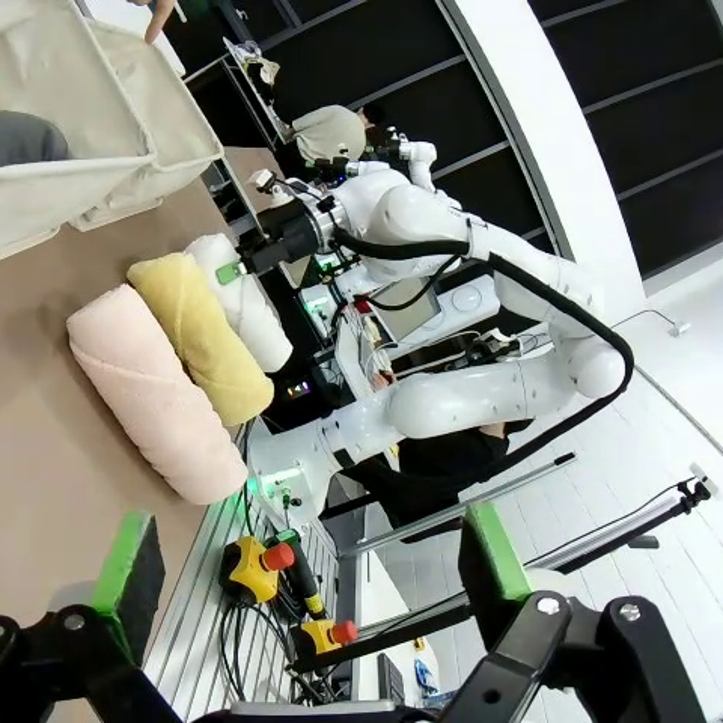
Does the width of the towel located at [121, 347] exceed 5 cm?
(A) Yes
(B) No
(A)

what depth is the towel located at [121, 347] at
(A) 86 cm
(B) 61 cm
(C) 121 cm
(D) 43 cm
(D)

